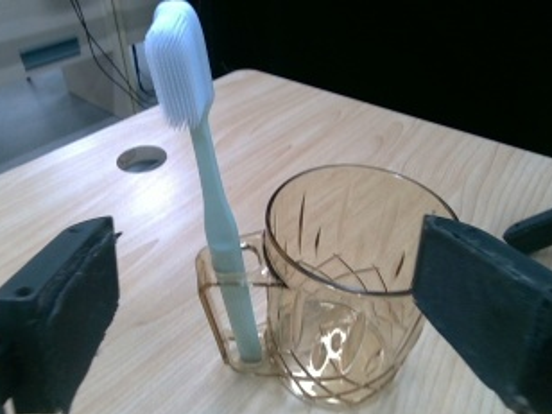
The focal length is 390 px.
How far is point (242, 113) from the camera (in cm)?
45.6
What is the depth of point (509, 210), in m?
0.310
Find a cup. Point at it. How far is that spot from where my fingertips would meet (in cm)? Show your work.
Where the fingertips would meet: at (257, 240), depth ≈ 11.4 cm
Cup: at (330, 255), depth ≈ 22.1 cm
Ahead = object depth − fingertip depth = 22.1 − 11.4 = 10.7 cm
Right of the fingertips ≈ 5.1 cm
Down from the fingertips ≈ 1.5 cm
Distance = √(ahead² + right² + down²) = √(10.7² + 5.1² + 1.5²) = 11.9 cm
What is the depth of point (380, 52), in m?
1.009
